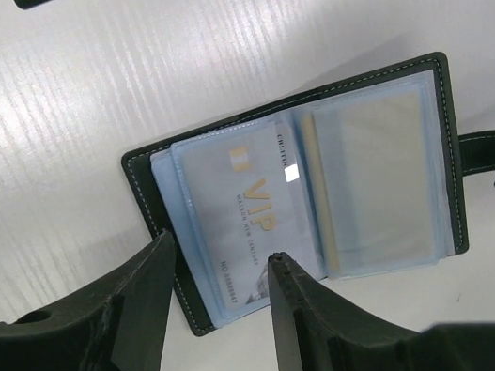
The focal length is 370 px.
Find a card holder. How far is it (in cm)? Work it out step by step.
Location: (339, 174)
Opposite edges: (176, 237), (457, 150)
Apparent span = sqrt((457 - 176)^2 + (237 - 150)^2) = 294 px
True span ≈ 13.8 cm
Distance = focal length * true span / apparent span = 370 * 13.8 / 294 = 17.4 cm
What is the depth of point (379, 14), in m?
0.184
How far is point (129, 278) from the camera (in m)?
0.108
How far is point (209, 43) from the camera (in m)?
0.167
